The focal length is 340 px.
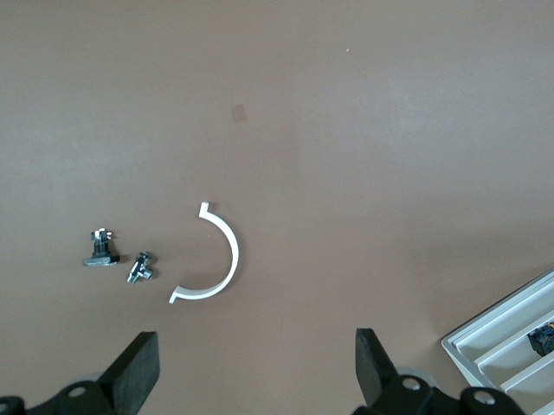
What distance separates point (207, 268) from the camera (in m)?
0.612

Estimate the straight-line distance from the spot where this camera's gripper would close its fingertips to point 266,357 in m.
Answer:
0.514

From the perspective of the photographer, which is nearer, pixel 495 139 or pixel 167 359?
pixel 495 139

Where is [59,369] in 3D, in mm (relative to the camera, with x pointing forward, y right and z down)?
(636, -421, 303)

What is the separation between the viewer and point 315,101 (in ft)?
1.892

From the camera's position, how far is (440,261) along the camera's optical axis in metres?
0.608

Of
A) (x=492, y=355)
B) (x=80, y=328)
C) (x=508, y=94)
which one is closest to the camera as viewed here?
(x=492, y=355)

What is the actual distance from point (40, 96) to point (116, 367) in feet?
2.084

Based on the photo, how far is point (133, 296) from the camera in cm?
61.8

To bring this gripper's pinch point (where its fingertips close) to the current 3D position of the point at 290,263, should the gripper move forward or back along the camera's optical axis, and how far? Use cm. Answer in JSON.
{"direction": "forward", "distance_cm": 44.6}

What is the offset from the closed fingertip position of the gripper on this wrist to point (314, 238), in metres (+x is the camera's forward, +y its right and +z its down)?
(0.440, 0.073, -0.014)

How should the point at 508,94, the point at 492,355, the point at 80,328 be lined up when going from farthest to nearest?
the point at 80,328 > the point at 508,94 > the point at 492,355

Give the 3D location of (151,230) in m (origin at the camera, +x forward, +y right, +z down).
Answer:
(0.604, -0.231, 0.035)

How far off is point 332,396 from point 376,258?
11.15 inches

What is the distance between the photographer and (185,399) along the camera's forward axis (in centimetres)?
64.2

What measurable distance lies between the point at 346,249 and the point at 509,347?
300 mm

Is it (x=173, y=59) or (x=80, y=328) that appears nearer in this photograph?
(x=173, y=59)

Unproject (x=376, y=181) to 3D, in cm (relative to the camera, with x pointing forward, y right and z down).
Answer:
(59.2, 17.2, -5.3)

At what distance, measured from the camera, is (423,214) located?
1.964 ft

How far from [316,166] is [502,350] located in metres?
0.426

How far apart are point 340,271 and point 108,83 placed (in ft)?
1.721

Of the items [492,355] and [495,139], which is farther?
[495,139]

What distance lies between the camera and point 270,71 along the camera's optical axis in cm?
57.1

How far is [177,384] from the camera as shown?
63.8cm

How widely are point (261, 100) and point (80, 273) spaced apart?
1.495ft

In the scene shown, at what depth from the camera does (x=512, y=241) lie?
0.603 metres

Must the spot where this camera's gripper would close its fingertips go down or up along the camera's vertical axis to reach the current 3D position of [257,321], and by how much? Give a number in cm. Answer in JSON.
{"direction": "down", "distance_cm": 14.2}
